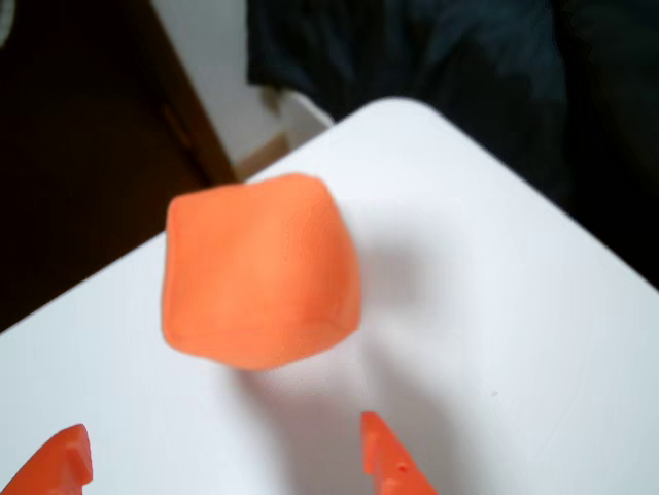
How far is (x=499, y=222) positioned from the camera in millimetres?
182

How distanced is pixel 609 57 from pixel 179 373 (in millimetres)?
352

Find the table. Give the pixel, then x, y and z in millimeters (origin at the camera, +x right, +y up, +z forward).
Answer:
(494, 310), at (78, -27, 167)

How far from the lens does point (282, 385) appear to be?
159mm

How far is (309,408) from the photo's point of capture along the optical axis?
155mm

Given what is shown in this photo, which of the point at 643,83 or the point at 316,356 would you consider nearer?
the point at 316,356

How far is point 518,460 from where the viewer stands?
14.6 centimetres

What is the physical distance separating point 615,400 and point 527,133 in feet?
0.86

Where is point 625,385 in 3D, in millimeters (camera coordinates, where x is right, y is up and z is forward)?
(130, -58, 154)

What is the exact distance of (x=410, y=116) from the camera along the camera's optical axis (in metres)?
0.21

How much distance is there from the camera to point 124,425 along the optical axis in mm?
154

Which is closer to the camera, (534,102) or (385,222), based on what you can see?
(385,222)

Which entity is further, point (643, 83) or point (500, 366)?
point (643, 83)

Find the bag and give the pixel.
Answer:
(258, 270)

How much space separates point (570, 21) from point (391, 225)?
26.6 cm

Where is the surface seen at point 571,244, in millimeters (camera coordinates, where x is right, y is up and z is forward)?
(120, 4, 176)

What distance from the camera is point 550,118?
0.32 metres

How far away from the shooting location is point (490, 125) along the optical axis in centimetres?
35.9
